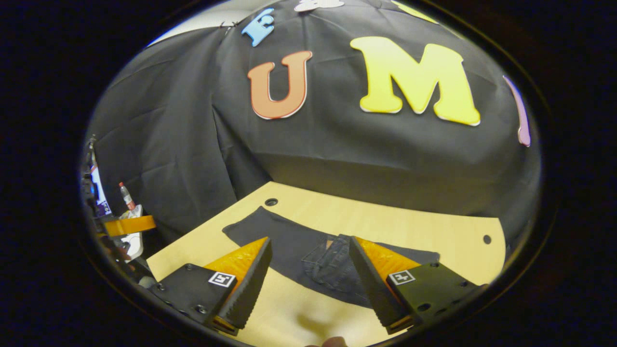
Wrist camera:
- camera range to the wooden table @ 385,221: 44 centimetres.
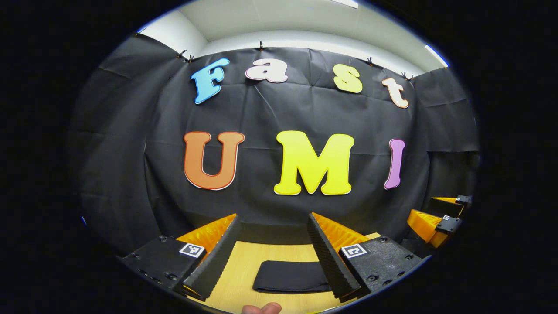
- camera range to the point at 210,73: 57 centimetres.
